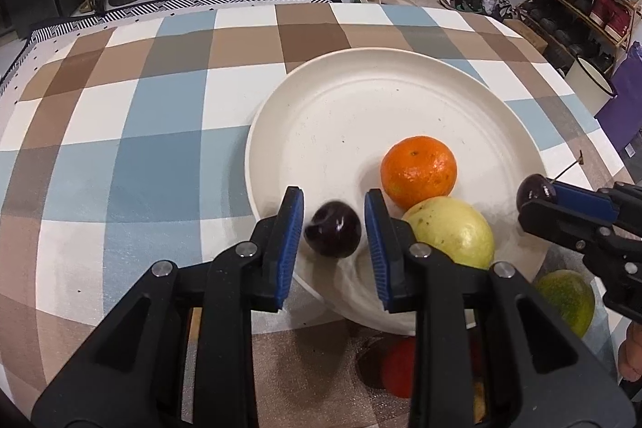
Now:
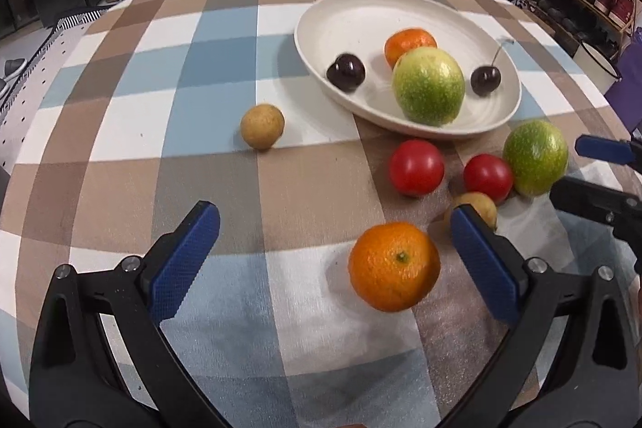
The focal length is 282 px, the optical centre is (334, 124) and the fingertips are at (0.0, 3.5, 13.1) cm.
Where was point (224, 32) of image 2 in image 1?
[162, 120]
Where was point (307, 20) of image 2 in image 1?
[272, 110]
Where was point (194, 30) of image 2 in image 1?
[127, 114]
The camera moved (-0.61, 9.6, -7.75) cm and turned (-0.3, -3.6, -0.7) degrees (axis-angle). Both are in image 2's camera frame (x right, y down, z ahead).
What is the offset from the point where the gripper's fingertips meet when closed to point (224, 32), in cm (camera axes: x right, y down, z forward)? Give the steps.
Same point in image 1: (162, 120)
Lens distortion: too large to triangulate
Estimated depth ≈ 28.4 cm
Right of the camera ≈ -12.1 cm
Down from the camera ≈ -10.1 cm
Offset = (right, down, depth) - fingertips = (-12.1, -10.1, 28.4) - (0.0, 3.5, 13.1) = (-12.1, -13.6, 15.3) cm
Between the fingers? no
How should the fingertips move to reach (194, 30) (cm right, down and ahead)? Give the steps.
Same point in image 1: (127, 114)
Lens distortion: too large to triangulate
Estimated depth ≈ 28.5 cm
Right of the camera ≈ -16.1 cm
Down from the camera ≈ -10.8 cm
Offset = (right, down, depth) - fingertips = (-16.1, -10.8, 28.5) - (0.0, 3.5, 13.1) = (-16.1, -14.3, 15.4) cm
Between the fingers? no
